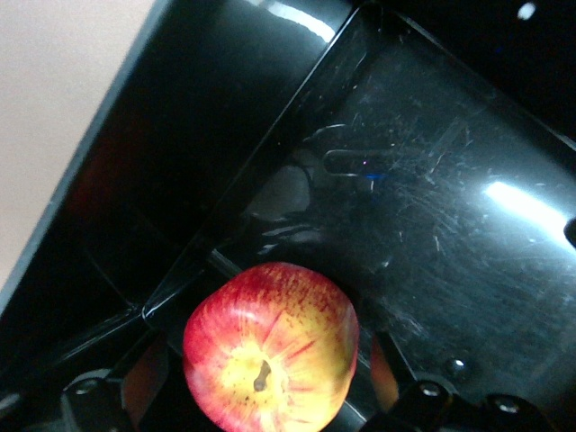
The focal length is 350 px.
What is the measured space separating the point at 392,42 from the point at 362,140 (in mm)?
46

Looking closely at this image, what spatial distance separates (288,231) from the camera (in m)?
0.186

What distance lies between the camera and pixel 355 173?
0.172 m

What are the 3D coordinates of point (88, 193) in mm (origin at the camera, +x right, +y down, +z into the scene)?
(-60, -8, 102)

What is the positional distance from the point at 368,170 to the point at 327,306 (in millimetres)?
72

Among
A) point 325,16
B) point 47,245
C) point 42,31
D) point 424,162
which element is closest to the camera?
point 47,245

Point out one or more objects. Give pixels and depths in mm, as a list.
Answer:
- red-yellow apple [269,351]: 123 mm

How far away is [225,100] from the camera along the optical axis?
12.6 centimetres

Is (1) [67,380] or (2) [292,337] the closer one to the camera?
(2) [292,337]

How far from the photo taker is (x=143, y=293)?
19.7cm

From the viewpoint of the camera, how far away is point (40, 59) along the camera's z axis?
0.690 feet

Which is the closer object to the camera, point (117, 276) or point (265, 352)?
point (265, 352)

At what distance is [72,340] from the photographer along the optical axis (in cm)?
16.3

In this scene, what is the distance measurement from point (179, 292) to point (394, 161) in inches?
5.58

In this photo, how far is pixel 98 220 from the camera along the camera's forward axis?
11.6 cm

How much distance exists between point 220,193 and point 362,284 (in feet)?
0.291

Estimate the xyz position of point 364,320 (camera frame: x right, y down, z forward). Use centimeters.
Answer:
(3.8, 5.3, 18.2)

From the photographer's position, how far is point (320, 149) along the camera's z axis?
17.5 centimetres
